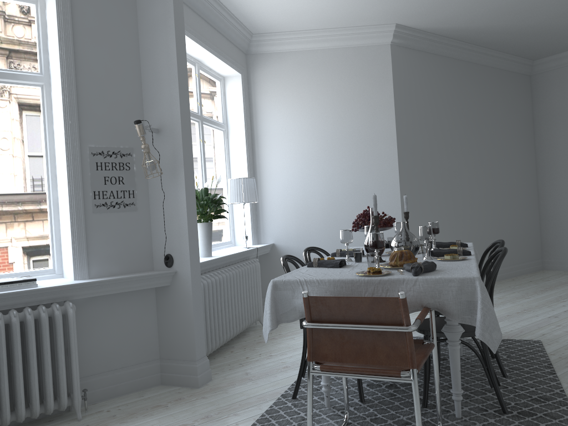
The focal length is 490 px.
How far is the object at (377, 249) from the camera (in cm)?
269.6
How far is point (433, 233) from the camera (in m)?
3.63
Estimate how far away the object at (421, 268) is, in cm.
253.3
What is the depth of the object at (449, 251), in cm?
326.3
